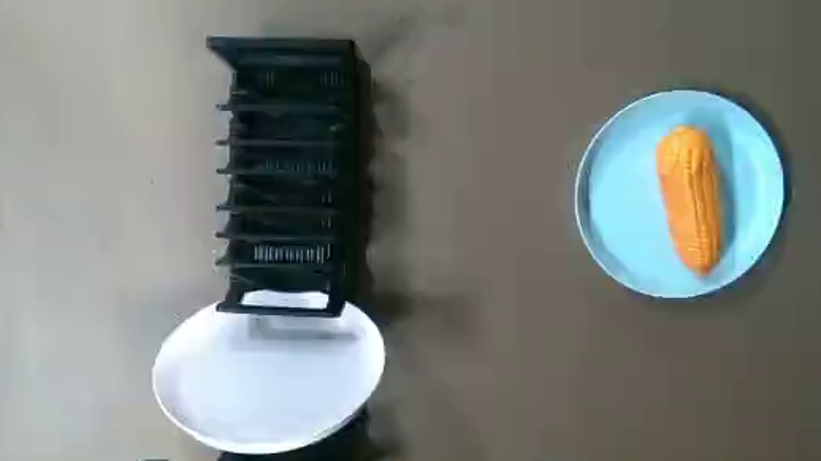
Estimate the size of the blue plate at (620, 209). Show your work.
Actual size: about 18.5 cm
Edges: (576, 194), (783, 194)
Size in the image = 783 - 576 = 207 px
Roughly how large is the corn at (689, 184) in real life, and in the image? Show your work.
Actual size: about 13.1 cm
Edges: (682, 127), (700, 273)
Size in the image = sqrt((700 - 682)^2 + (273 - 127)^2) = 147 px
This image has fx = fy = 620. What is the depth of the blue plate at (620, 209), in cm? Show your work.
Depth = focal length * actual size / size in the image = 620 * 18.5 / 207 = 55.4 cm
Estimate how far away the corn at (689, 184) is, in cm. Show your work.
Depth = focal length * actual size / size in the image = 620 * 13.1 / 147 = 55.3 cm
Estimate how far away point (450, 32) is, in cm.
55.1
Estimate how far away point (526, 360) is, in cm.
58.3
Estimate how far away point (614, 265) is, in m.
0.565
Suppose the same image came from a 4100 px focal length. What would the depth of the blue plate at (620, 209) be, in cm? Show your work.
Depth = focal length * actual size / size in the image = 4100 * 18.5 / 207 = 366.4 cm
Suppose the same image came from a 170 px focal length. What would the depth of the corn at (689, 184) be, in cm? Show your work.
Depth = focal length * actual size / size in the image = 170 * 13.1 / 147 = 15.1 cm
